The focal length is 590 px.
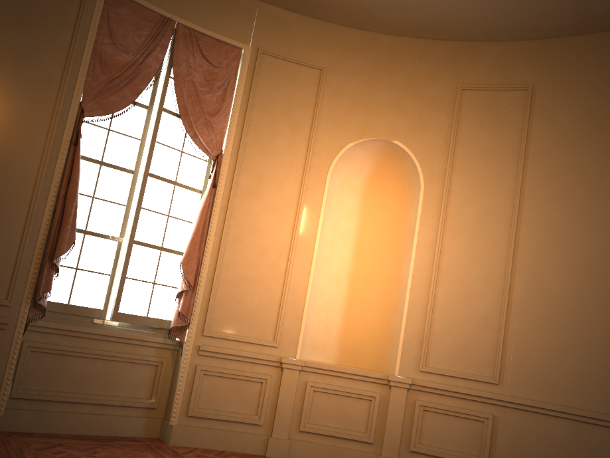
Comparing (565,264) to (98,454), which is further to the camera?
(565,264)

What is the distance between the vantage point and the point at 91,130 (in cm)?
525

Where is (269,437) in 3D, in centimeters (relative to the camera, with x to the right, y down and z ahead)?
(-32, 188, 526)

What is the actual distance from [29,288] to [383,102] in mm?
3630

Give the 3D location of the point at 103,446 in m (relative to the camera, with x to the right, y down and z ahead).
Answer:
(-1.60, 1.72, 4.71)

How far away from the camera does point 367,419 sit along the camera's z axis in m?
5.34

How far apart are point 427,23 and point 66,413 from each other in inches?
189

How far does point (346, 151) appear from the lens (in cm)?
587

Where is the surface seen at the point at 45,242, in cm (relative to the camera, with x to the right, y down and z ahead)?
(-204, 11, 474)

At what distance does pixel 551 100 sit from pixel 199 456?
446 centimetres

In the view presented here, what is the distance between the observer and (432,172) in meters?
5.71

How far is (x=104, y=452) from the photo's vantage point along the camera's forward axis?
4521mm

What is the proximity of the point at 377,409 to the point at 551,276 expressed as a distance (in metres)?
1.96

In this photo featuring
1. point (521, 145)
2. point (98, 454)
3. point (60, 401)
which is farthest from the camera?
point (521, 145)

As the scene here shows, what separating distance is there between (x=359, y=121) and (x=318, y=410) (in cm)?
282

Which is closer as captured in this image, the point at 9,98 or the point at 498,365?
the point at 9,98

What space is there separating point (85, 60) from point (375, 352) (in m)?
3.72

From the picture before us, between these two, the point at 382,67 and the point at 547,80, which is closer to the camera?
the point at 547,80

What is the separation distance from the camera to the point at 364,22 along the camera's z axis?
5.94m

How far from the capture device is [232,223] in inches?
219

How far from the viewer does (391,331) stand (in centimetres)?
573

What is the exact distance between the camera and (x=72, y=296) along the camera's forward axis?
16.6ft

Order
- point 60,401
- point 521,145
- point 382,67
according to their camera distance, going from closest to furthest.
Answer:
point 60,401
point 521,145
point 382,67
